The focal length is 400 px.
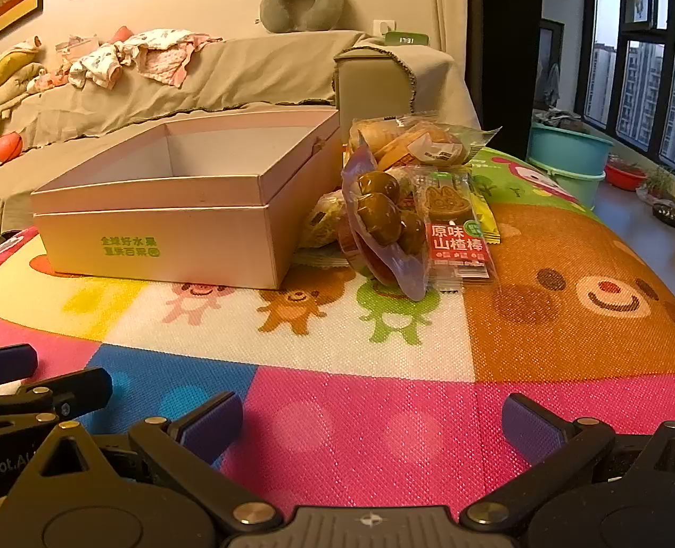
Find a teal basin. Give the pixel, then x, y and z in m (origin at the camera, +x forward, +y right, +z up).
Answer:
[568, 156], at (1.180, 0.800, 0.433)

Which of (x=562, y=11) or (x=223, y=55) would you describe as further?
(x=562, y=11)

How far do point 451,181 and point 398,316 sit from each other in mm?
128

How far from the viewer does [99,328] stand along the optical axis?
0.667 ft

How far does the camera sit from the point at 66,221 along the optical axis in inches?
8.88

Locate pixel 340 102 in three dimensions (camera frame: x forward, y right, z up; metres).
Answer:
(0.770, 0.002, 0.355)

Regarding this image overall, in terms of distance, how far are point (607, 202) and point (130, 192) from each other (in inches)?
90.26

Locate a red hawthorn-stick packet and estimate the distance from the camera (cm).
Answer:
[458,241], 23.1 cm

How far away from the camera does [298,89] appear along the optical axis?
4.277 feet

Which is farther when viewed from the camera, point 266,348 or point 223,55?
point 223,55

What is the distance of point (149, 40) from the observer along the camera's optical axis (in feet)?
4.07

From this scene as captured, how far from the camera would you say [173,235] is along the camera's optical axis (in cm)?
21.4

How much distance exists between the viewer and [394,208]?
0.20 m

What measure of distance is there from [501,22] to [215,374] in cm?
122.6

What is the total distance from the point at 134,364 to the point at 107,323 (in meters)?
0.05

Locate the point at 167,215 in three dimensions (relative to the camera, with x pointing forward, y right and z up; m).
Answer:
(0.207, -0.095, 0.034)

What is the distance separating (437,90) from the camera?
72.2cm

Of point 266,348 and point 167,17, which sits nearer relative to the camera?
point 266,348

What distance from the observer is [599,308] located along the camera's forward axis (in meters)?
0.19
